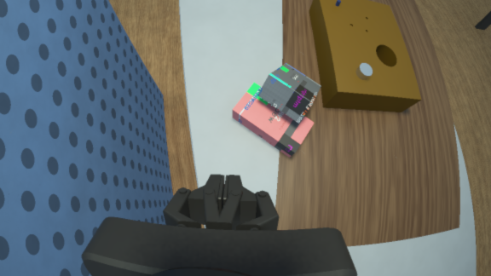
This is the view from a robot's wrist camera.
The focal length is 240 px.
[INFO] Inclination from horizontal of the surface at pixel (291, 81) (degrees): 40
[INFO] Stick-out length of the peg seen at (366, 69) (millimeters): 13
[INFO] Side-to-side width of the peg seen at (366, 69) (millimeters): 22
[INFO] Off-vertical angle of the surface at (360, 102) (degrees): 0
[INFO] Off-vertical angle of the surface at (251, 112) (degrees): 90
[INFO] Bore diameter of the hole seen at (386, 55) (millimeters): 44
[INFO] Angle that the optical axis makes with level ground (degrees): 75
